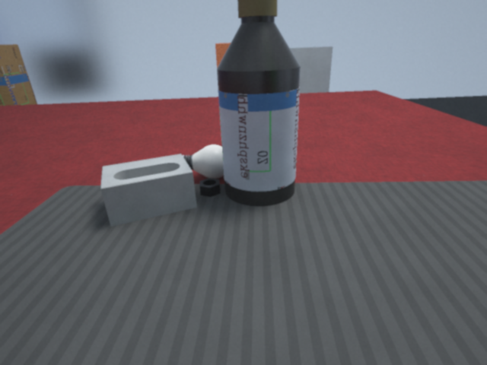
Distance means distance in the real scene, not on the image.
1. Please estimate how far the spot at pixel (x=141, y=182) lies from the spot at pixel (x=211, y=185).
7 centimeters
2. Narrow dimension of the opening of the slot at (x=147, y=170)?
2 centimeters
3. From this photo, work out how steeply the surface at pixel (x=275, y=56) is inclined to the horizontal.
56 degrees
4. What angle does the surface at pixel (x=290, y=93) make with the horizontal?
89 degrees
